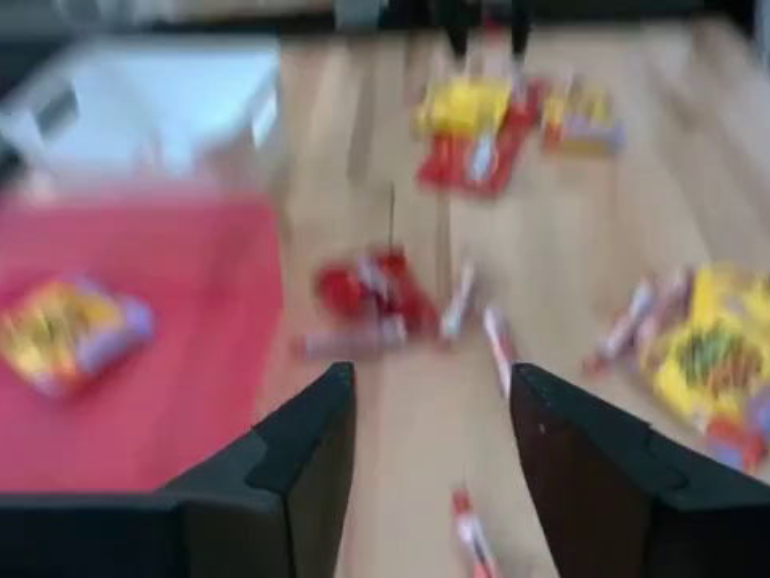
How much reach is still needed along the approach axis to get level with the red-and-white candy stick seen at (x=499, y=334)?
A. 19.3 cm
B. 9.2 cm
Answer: A. 19.3 cm
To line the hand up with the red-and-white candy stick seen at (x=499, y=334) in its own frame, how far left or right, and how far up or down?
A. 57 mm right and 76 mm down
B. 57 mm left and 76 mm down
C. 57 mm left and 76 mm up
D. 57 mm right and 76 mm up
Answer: A. 57 mm right and 76 mm down
